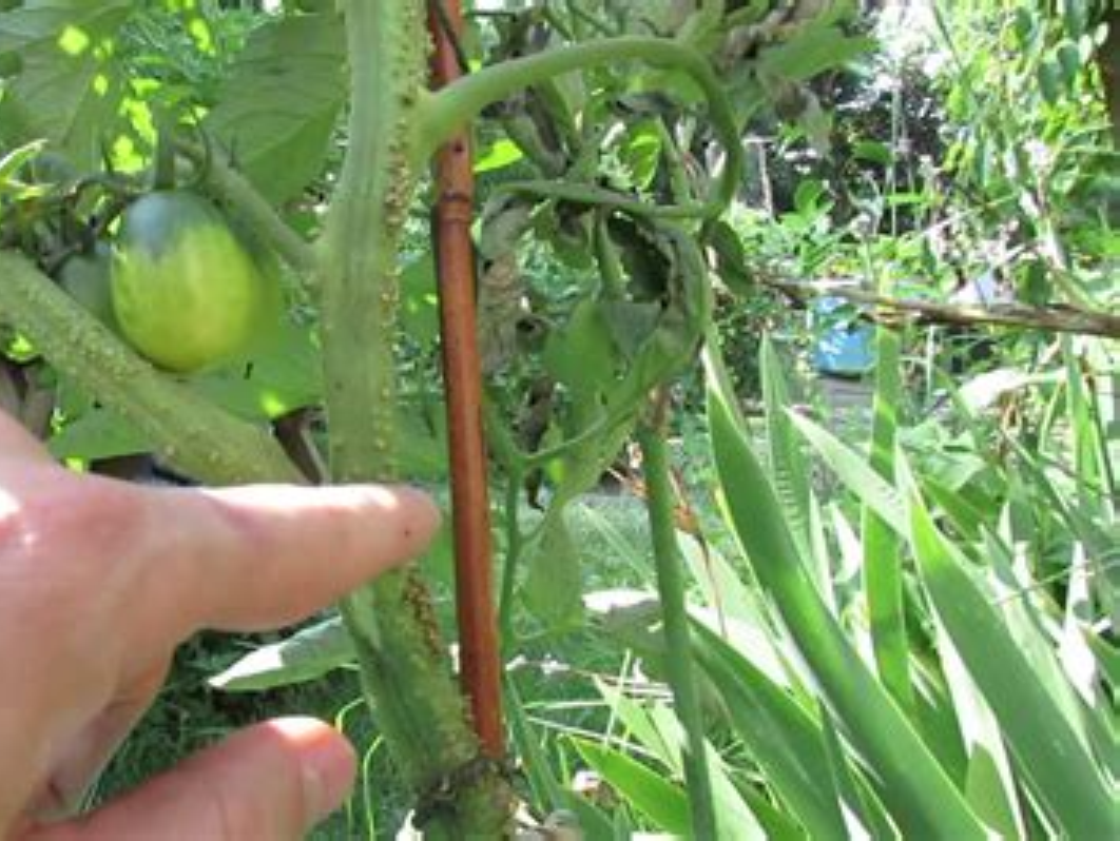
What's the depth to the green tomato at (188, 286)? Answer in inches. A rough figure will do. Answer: 27 inches
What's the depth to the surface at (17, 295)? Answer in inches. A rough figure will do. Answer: 28 inches
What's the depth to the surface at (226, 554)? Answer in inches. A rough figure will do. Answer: 25 inches
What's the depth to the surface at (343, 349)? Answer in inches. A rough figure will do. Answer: 28 inches
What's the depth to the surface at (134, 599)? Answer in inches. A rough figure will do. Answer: 24 inches
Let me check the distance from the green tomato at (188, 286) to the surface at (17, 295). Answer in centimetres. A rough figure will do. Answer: 5 centimetres
